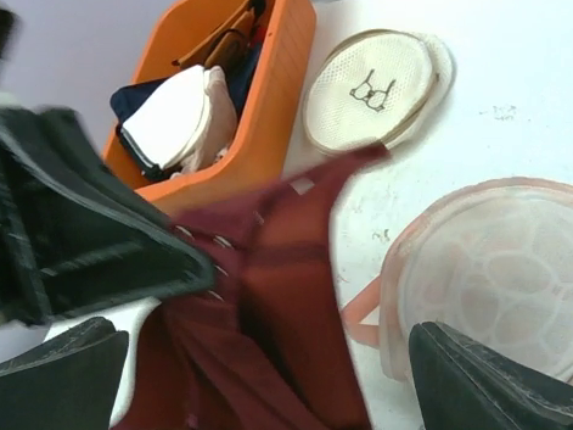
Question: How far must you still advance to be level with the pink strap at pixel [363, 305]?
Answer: about 0.192 meters

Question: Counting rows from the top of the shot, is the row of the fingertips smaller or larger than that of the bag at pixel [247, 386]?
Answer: smaller

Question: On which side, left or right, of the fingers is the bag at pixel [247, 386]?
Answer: left

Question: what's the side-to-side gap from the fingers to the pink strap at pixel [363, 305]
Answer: right 0.082 meters

